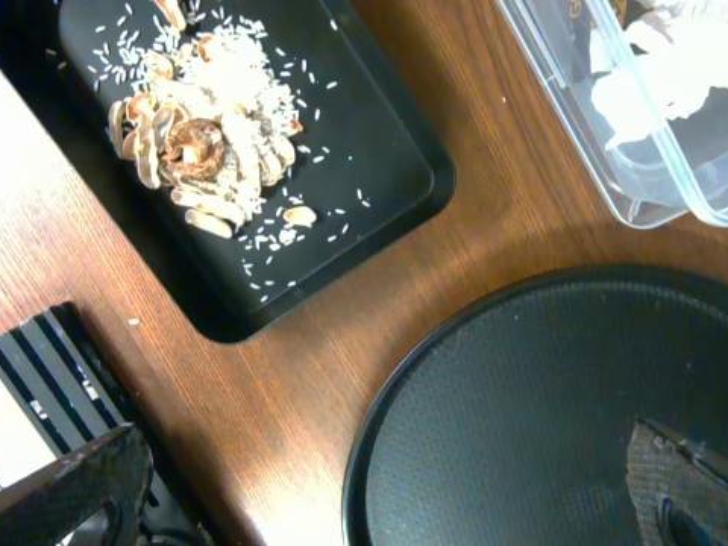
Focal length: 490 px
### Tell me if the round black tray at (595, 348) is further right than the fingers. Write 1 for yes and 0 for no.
1

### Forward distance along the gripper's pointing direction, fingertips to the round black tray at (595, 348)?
21.6 cm more.

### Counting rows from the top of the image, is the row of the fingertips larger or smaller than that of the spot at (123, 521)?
The row number is smaller for the fingertips.

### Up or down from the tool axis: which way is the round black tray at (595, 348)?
It's down in the gripper's frame.

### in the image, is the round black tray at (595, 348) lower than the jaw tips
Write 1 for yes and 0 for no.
0.

